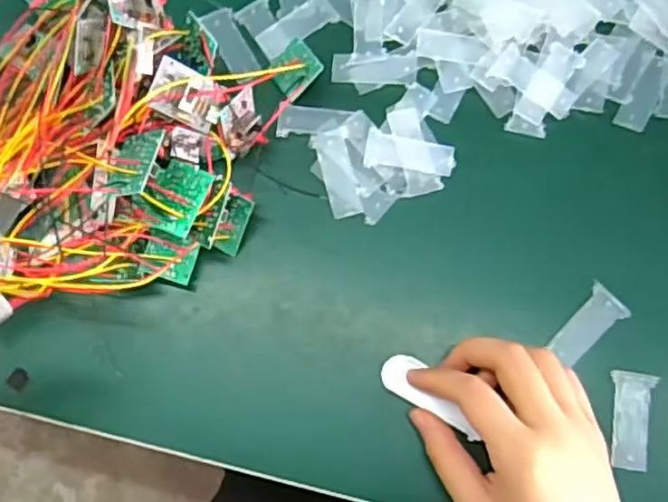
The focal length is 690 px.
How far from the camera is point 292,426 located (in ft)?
1.146

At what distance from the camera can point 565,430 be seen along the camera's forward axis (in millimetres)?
308

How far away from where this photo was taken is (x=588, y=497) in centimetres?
31.1

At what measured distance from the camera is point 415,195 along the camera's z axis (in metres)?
0.378

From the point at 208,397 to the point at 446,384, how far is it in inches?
4.83

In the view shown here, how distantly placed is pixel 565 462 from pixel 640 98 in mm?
209

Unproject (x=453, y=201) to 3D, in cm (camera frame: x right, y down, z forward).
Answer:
(6.5, -2.7, 37.8)

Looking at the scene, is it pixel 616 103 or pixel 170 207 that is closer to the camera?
pixel 170 207

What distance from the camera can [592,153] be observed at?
38.6 centimetres

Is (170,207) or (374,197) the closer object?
(170,207)

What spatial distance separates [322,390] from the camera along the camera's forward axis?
35.5 centimetres

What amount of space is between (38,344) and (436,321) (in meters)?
0.213

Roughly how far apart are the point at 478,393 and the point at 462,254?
3.45 inches

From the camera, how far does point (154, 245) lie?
1.175 feet

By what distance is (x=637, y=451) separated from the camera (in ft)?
1.126

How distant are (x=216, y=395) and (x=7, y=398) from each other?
10.9 cm

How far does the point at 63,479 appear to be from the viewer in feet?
3.477

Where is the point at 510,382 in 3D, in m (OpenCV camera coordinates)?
(0.081, 0.060, 0.317)

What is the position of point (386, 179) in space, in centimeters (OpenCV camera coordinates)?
(2.9, -3.9, 37.8)

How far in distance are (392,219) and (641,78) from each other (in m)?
0.164

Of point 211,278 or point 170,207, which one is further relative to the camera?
point 211,278
